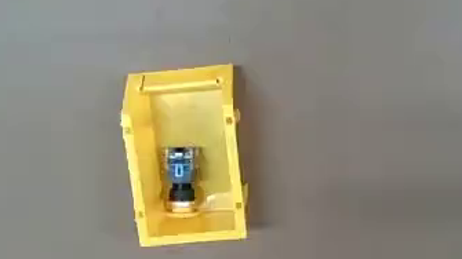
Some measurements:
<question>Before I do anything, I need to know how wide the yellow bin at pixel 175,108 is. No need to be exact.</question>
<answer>It measures about 11cm.</answer>
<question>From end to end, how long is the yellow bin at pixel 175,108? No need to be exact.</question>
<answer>Estimated 18cm.</answer>
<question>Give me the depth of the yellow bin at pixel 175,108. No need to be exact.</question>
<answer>I'd say 60cm.</answer>
